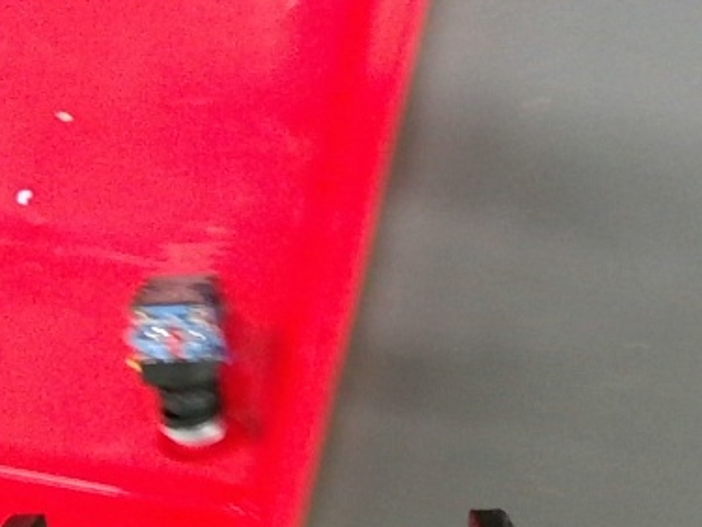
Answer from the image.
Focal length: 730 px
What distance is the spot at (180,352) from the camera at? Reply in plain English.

Depth: 28.1 centimetres.

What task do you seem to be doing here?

Picking an object from a tray

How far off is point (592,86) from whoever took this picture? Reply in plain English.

Depth: 26.9 centimetres.

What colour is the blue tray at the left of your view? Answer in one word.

Red

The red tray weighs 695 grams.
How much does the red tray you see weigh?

The red tray weighs 695 grams.

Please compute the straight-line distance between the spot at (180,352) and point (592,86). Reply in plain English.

Close to 18.4 centimetres.

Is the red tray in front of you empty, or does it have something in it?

The red tray has something in it.

